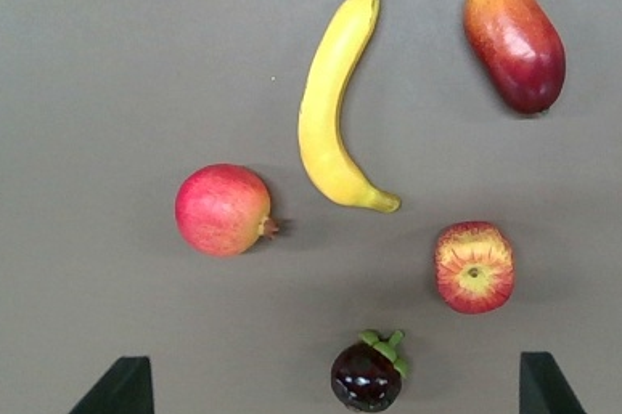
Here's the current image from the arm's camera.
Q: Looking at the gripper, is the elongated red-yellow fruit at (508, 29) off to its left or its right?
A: right
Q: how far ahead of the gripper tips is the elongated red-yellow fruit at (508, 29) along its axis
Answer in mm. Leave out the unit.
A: 325
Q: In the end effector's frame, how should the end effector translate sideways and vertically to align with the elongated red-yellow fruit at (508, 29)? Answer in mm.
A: right by 109, up by 114
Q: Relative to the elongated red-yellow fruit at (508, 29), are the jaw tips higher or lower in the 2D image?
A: lower
